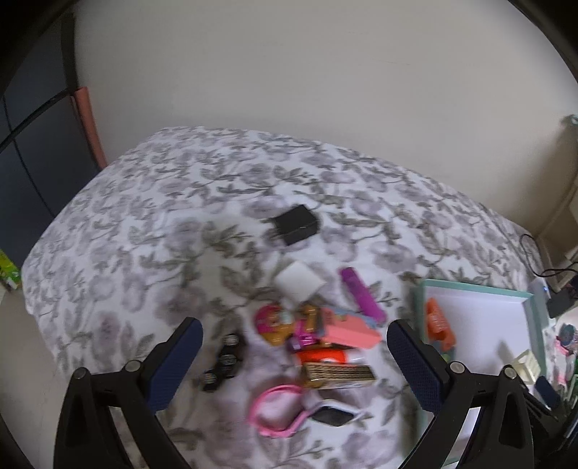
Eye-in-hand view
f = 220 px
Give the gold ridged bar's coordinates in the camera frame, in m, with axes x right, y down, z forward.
(0.040, 0.107, 0.172)
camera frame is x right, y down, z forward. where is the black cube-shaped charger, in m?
(0.005, -0.037, 0.290)
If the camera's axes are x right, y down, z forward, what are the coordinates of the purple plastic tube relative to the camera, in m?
(0.081, 0.050, 0.250)
